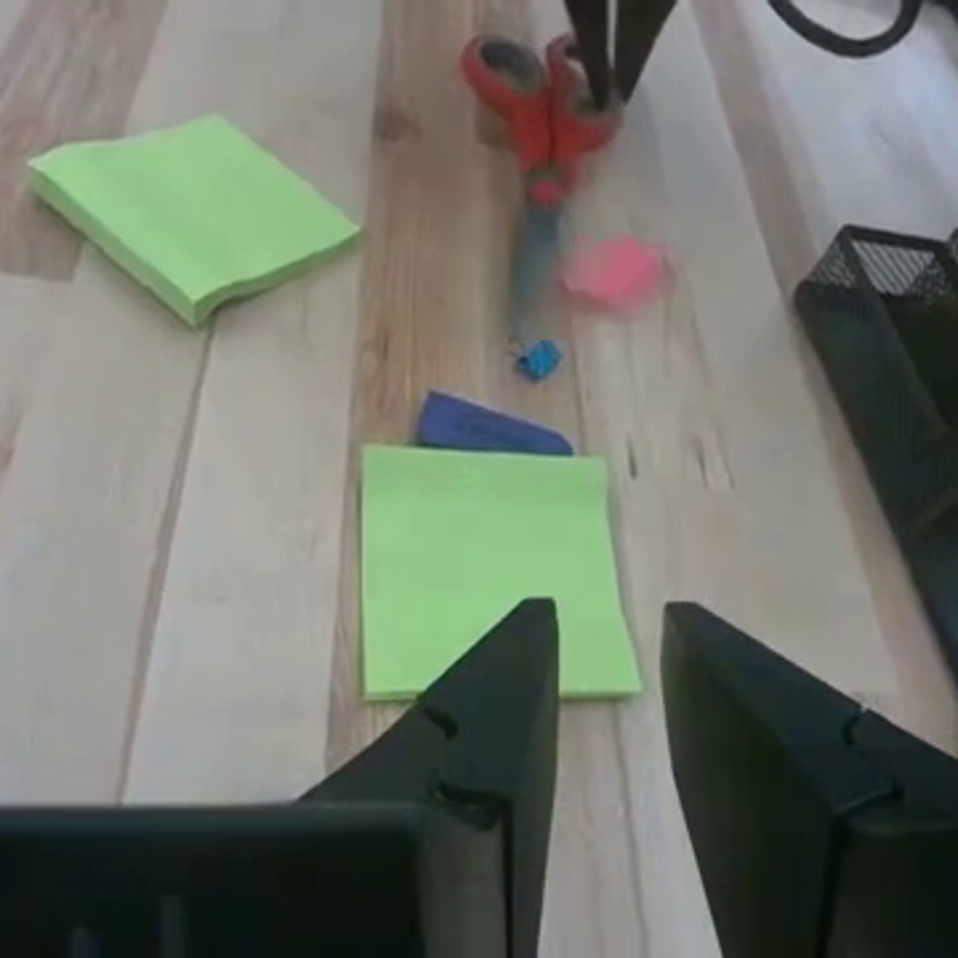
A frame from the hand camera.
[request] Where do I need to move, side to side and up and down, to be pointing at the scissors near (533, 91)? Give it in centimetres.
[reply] Left: 1.2 centimetres, then up: 8.5 centimetres
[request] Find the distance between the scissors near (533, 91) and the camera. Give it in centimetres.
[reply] 37.9 centimetres
